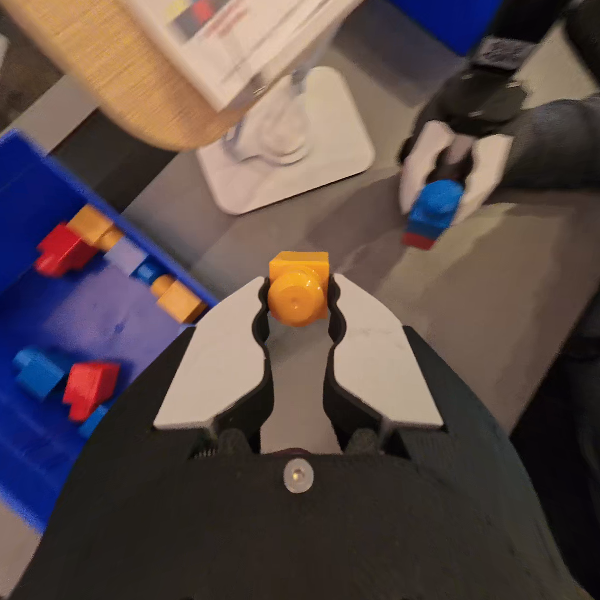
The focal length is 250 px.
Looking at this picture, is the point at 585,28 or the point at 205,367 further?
the point at 585,28

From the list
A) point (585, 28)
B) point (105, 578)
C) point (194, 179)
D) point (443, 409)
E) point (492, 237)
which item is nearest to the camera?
point (105, 578)

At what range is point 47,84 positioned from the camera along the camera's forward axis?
42.20 inches

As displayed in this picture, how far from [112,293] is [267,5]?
313mm

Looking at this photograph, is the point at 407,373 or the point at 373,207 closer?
the point at 407,373

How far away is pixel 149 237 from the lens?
32.2cm

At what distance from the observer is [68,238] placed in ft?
0.92

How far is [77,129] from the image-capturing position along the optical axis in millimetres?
330

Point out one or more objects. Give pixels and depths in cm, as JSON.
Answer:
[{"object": "yellow block", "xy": [297, 285], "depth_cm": 11.1}, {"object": "blue bin", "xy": [39, 308], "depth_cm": 30.0}]

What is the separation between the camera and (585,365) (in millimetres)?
332

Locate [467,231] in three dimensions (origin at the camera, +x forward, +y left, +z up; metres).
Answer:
(0.355, -0.236, 0.097)

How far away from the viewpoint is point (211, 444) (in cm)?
6.4

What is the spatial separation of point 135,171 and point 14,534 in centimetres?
47.4

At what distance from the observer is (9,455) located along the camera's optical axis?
0.21 meters

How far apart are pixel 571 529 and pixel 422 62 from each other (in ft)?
2.27

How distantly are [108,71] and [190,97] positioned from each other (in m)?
0.04

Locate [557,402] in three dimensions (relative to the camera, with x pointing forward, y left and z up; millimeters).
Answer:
(359, -367, -146)

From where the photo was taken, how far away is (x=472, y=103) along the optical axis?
9.27 inches
